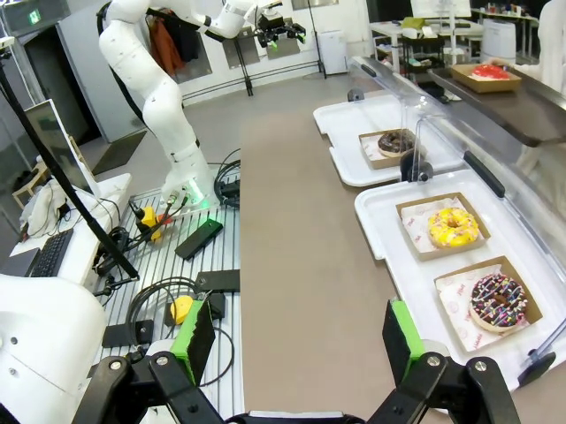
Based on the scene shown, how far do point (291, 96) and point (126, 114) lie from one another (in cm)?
226.8

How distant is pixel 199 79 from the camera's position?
3.740 metres

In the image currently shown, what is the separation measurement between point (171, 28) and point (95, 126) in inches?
77.36

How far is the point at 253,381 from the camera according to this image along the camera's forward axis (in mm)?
426

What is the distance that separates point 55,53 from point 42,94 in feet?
2.315

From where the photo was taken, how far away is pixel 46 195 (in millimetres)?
1081

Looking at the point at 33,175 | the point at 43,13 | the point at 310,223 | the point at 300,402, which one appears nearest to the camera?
the point at 300,402

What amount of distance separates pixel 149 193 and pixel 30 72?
3311 mm

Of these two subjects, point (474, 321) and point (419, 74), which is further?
point (419, 74)

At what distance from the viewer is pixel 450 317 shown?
15.94 inches

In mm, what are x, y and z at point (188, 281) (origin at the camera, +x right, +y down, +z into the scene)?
(-235, 156, 761)

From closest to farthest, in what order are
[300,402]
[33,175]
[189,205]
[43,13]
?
[300,402], [189,205], [33,175], [43,13]

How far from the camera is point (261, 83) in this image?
3897 mm

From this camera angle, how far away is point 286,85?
12.132 feet

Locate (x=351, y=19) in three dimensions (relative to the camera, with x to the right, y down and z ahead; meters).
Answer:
(0.836, -2.448, 3.357)

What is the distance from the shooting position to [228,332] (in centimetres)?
65.9

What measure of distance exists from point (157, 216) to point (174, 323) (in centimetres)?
41.2

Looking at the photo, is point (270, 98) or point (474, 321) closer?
point (474, 321)

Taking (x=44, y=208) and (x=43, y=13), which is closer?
(x=44, y=208)

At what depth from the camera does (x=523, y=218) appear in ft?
1.623

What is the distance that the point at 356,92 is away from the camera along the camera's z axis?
969mm

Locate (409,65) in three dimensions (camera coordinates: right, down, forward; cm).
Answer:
(117.2, -142.8, 260.1)

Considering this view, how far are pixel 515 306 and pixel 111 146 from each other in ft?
15.143
